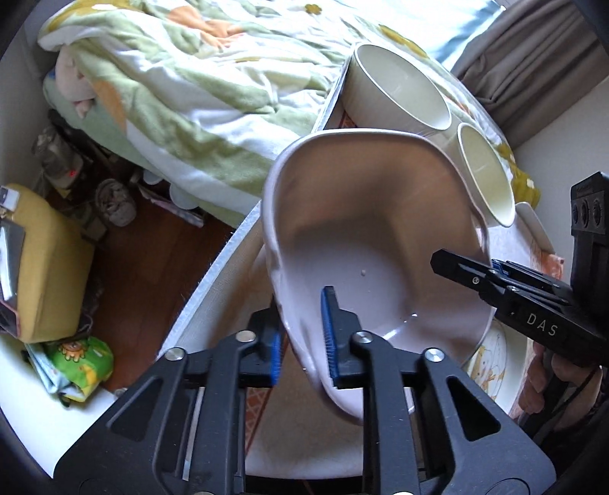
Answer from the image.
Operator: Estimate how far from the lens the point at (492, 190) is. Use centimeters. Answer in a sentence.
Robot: The point at (492, 190) is at a depth of 20.5 centimeters.
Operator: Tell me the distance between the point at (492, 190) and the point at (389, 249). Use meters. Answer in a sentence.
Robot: A string stretched from the point at (492, 190) to the point at (389, 249) would measure 0.172 meters.
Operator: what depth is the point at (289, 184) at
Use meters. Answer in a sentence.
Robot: In this image, the depth of the point at (289, 184) is roughly 0.115 meters.
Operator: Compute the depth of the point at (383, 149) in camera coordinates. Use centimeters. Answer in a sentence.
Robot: From the lens, the point at (383, 149) is about 13.0 centimeters away.
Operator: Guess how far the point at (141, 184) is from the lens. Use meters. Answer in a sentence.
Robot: Along the camera's viewing axis, the point at (141, 184) is 0.690 meters out.
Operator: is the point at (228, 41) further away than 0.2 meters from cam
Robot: Yes
